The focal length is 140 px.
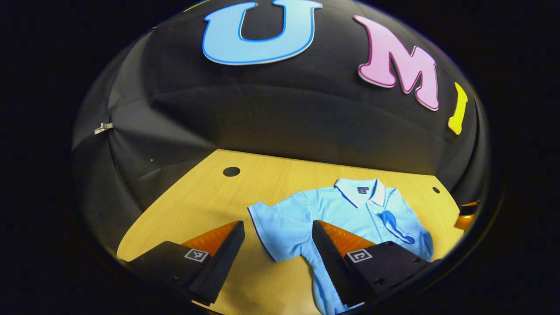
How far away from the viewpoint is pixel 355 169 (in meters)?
0.435

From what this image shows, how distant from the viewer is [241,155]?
0.489 meters

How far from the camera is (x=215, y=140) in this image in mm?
462

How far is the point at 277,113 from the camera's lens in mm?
355

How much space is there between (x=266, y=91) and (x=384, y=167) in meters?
0.493

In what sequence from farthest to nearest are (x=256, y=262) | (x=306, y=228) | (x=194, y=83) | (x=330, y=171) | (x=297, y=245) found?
(x=330, y=171), (x=194, y=83), (x=306, y=228), (x=297, y=245), (x=256, y=262)

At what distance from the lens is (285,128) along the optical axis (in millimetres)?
390

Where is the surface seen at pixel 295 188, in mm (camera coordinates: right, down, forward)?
(44, 80, 348)

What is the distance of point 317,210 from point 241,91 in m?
0.375

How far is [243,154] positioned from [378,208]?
1.534 ft

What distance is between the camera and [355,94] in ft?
0.891

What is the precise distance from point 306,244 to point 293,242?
23 mm

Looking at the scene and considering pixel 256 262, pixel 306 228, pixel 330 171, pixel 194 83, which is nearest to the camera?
pixel 256 262

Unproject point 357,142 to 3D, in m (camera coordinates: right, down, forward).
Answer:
(0.240, -0.064, 0.373)

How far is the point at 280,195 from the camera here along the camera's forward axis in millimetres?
324

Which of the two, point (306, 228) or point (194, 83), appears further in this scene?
point (194, 83)

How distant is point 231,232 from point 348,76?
39.4cm

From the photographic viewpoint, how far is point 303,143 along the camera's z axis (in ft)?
1.377

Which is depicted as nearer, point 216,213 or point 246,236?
point 246,236

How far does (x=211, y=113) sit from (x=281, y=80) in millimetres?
231

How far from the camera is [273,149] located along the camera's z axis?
46.3cm

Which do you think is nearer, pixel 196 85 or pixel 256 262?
pixel 256 262

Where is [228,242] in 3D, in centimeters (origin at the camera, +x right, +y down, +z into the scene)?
(-4.3, 8.0, 9.6)
